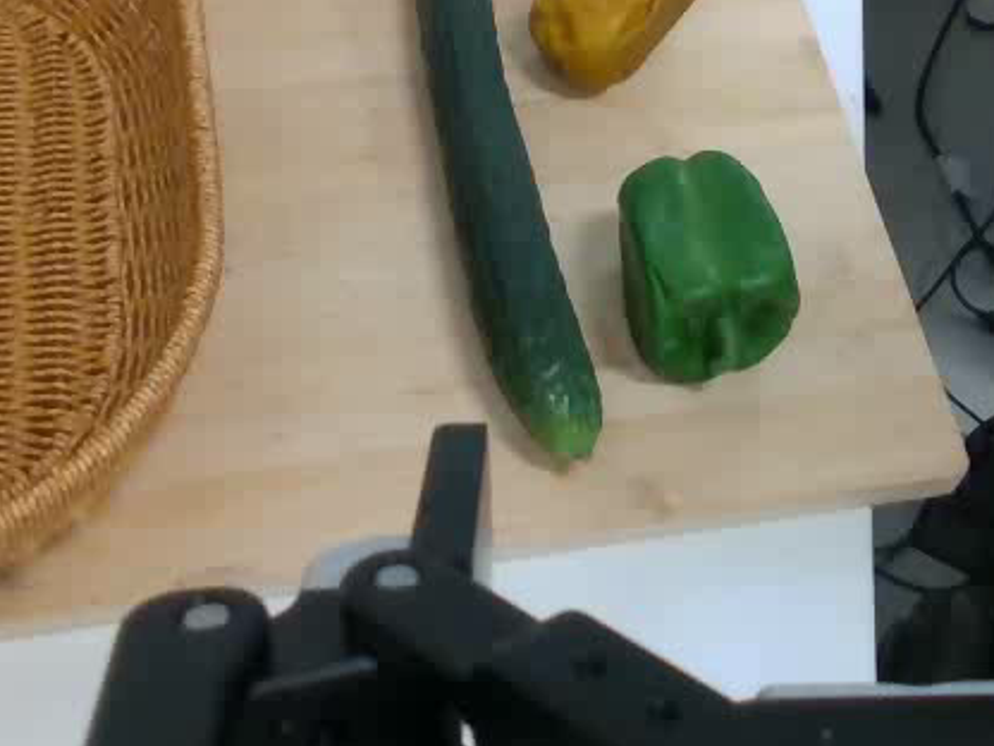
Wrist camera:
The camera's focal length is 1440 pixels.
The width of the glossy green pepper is seven centimetres.
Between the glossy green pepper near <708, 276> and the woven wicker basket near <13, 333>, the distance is twenty-eight centimetres.
